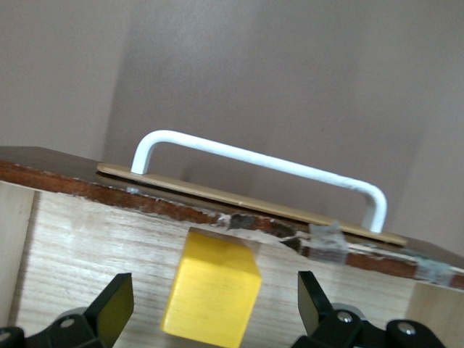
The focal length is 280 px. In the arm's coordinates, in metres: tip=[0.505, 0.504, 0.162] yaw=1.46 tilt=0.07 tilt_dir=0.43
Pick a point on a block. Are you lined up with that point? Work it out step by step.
Block: at (212, 290)
Going straight down, the gripper lands at: (215, 277)
Error right in the image ≈ -0.002 m
Error up in the image ≈ -0.006 m
Image right, in the arm's axes = (cos(yaw), sin(yaw)) = (cos(1.46), sin(1.46)) = (0.111, 0.994)
Image up, in the arm's axes = (-sin(yaw), cos(yaw)) = (-0.994, 0.111)
Move = error right * image right + error up * image up = -0.002 * (0.111, 0.994) + (-0.006) * (-0.994, 0.111) = (0.006, -0.003) m
Target = tip + move = (0.505, 0.504) + (0.006, -0.003) = (0.511, 0.501) m
Distance to move = sqrt(0.006^2 + (-0.003)^2) = 0.007 m
Lined up (within 0.02 m)? 0.007 < 0.02, so yes
